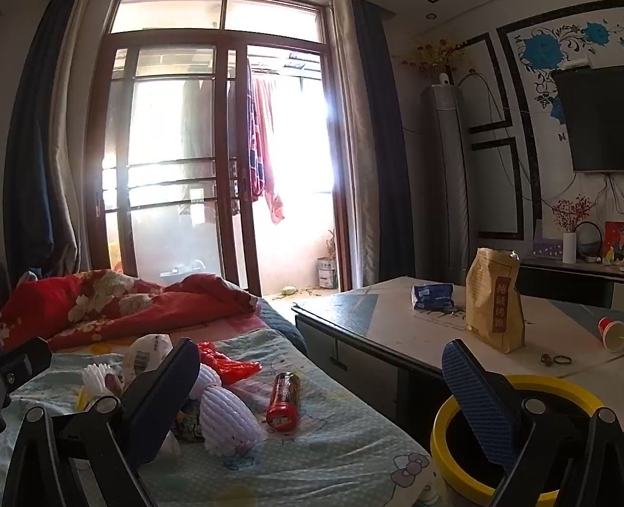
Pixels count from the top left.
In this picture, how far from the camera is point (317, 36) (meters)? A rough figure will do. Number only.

2.1

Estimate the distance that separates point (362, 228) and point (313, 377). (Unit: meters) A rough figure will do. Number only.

1.6

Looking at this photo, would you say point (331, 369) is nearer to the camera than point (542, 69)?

yes

